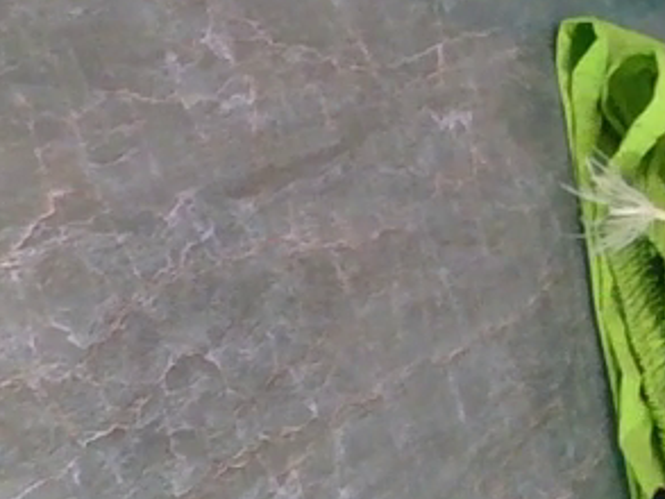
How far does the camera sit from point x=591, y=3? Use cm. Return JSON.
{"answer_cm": 52.1}

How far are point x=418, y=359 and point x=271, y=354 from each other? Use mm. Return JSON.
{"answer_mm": 82}

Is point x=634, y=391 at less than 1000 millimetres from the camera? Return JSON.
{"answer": true}

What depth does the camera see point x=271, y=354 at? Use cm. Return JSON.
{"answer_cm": 28.7}

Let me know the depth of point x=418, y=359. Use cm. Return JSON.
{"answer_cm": 35.0}

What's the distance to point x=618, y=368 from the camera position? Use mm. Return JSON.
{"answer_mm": 469}

